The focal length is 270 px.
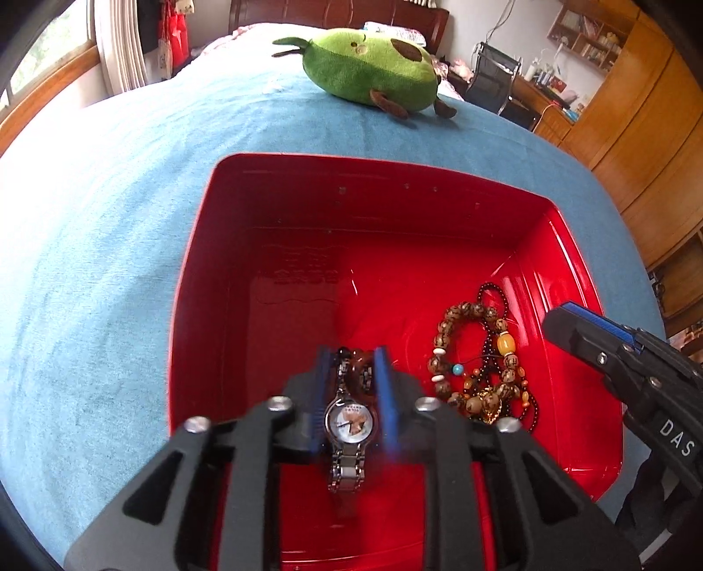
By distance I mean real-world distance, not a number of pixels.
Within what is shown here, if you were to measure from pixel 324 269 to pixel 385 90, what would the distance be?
24.9 cm

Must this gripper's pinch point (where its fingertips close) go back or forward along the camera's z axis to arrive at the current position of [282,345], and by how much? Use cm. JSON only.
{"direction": "forward", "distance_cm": 2.2}

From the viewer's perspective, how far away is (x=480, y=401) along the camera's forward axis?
0.146 m

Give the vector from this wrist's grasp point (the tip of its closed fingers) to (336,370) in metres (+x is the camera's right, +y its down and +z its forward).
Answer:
(-0.009, 0.009, 0.011)

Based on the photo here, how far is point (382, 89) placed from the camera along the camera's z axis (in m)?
0.260

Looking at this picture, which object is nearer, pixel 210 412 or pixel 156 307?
pixel 210 412

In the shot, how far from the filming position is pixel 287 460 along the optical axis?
0.211 ft

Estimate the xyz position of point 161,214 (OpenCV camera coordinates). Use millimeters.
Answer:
(-154, -60, 171)

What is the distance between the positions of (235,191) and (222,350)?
9.0 centimetres

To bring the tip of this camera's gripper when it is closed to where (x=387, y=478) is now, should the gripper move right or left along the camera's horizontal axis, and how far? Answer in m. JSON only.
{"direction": "right", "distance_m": 0.020}

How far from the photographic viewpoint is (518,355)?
0.180 meters

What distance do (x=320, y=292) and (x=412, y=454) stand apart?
123mm

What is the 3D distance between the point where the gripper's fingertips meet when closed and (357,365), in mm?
12

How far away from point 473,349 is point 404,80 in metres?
0.302

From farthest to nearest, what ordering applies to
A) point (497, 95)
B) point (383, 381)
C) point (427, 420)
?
point (497, 95) → point (383, 381) → point (427, 420)

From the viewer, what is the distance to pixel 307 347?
156mm

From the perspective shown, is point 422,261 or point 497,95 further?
point 497,95

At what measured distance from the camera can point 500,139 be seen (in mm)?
345

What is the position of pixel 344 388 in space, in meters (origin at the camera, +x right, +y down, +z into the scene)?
(-0.004, 0.053, 0.138)

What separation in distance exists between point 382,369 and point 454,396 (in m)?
0.077

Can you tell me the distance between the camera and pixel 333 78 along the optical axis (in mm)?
256

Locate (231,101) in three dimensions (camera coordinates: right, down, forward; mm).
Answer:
(-156, -242, 260)

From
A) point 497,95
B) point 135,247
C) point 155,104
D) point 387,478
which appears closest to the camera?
point 387,478

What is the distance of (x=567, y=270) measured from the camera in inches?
6.55

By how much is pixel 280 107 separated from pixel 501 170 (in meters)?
0.290

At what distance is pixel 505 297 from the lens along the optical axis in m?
0.199

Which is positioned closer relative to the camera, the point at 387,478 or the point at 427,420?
the point at 427,420
